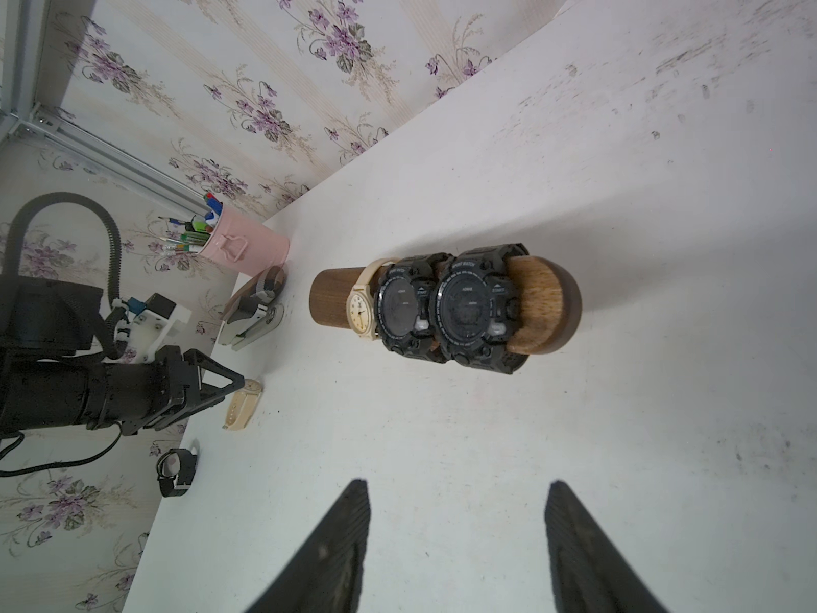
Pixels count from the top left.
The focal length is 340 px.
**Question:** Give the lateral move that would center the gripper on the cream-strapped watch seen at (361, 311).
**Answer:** For the cream-strapped watch seen at (361, 311): 6.9 centimeters left.

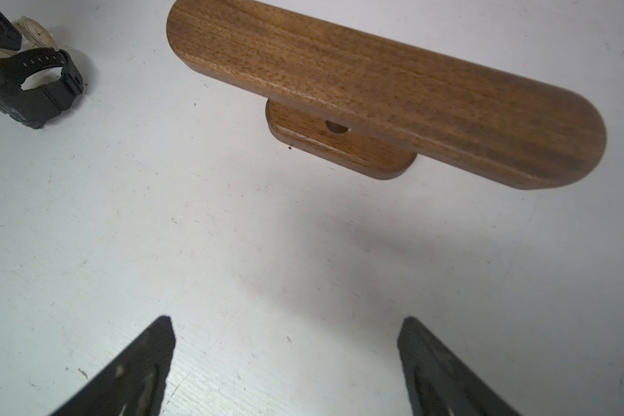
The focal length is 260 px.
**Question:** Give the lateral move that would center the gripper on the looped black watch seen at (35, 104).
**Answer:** For the looped black watch seen at (35, 104): 22.8 centimeters left.

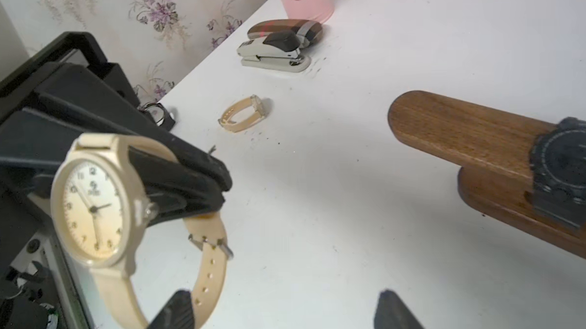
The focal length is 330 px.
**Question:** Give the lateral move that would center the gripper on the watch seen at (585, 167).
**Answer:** For the watch seen at (585, 167): 19.6 centimeters right.

